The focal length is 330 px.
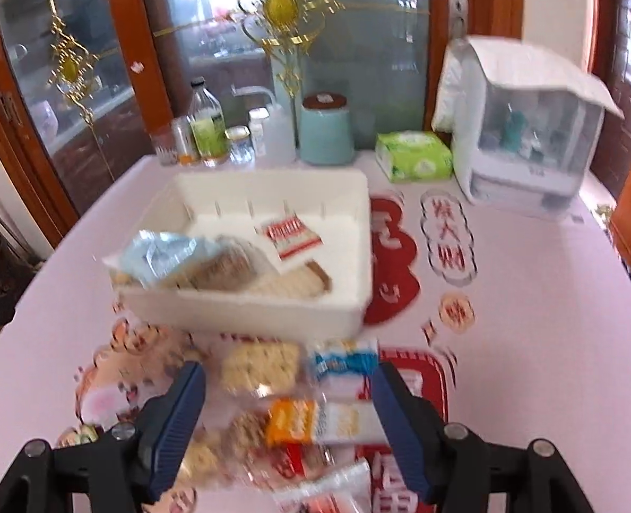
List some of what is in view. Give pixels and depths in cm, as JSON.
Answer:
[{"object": "white bin", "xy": [256, 309], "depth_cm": 32.1}, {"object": "tissue pack", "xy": [415, 155], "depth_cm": 56.5}, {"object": "pink cartoon-printed tabletop", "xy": [526, 341], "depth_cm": 34.8}, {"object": "teal canister", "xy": [326, 129], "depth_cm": 58.1}]

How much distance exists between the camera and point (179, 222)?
1.679ft

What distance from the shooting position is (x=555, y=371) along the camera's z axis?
1.024ft

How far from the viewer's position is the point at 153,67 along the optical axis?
0.601m

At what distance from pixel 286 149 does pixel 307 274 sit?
32.9 cm

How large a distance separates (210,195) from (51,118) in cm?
120.7

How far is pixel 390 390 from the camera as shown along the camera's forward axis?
0.096 metres

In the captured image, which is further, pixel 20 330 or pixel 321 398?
pixel 20 330

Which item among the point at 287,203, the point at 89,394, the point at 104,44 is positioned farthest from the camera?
the point at 104,44

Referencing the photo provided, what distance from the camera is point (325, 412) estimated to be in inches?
10.82

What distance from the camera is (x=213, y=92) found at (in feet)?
2.190

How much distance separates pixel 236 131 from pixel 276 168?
13.1cm

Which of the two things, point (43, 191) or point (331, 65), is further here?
point (43, 191)

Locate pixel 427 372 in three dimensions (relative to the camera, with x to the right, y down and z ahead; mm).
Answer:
(128, 127, 334)

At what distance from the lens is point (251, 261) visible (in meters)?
0.424

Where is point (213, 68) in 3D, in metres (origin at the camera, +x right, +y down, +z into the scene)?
(-0.220, -0.432, 0.624)

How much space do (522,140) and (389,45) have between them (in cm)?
32.0

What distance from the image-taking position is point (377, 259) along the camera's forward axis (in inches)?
18.06
